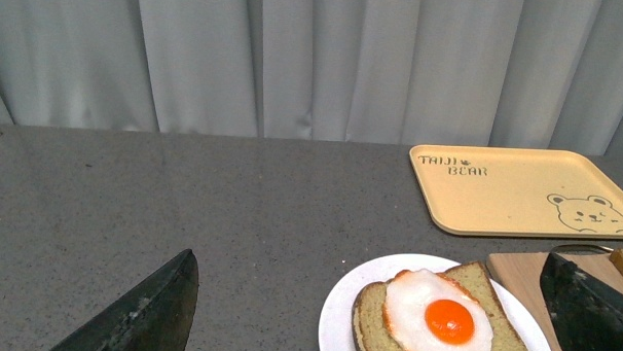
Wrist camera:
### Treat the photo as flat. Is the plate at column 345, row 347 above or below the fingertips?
Below.

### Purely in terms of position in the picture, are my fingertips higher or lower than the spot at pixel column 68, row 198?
Lower.

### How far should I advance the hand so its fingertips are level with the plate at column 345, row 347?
160 mm.

